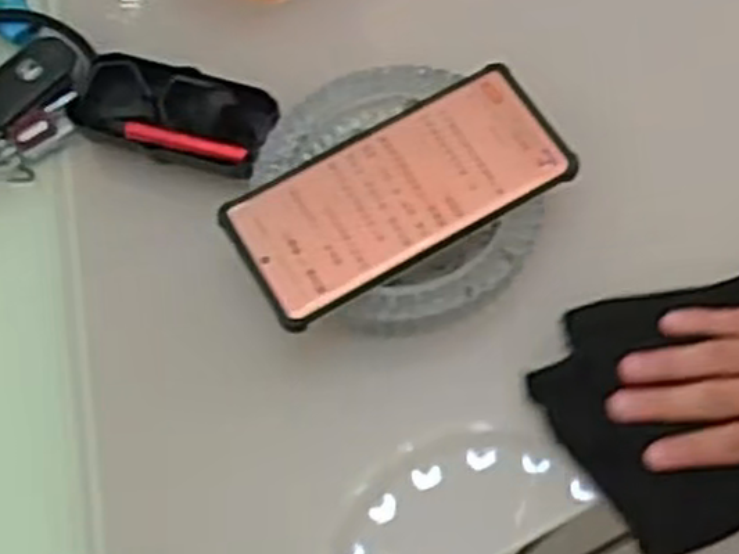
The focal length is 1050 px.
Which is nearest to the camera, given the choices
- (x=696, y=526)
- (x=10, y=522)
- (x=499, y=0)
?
(x=696, y=526)

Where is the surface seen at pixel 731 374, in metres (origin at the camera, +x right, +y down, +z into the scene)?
(0.173, 0.047, 0.488)

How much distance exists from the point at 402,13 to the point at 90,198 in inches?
38.62

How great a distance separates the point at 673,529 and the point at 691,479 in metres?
0.025

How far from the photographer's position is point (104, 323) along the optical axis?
558mm

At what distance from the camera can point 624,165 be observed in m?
1.458

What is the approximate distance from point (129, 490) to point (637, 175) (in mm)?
1057

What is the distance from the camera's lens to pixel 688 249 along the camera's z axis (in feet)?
4.471

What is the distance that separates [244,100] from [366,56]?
36.67 inches

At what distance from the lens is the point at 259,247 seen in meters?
0.515

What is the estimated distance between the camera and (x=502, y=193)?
0.518 meters

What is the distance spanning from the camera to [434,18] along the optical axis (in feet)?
4.867

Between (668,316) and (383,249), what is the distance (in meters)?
0.146

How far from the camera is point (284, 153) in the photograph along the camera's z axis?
55.1 cm

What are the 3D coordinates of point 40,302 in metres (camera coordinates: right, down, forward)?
(-0.216, 0.017, 0.709)

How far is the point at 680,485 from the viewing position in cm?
47.5

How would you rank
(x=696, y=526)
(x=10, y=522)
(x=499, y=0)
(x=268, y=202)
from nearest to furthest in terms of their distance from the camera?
(x=696, y=526) < (x=268, y=202) < (x=10, y=522) < (x=499, y=0)

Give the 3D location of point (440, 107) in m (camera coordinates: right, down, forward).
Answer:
(0.037, -0.087, 0.540)

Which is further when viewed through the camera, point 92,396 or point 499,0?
point 499,0

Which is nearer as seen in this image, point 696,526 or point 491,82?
point 696,526

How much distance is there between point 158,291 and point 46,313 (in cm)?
16.9

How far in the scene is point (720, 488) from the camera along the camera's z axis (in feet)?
1.549

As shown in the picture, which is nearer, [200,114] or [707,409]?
[707,409]
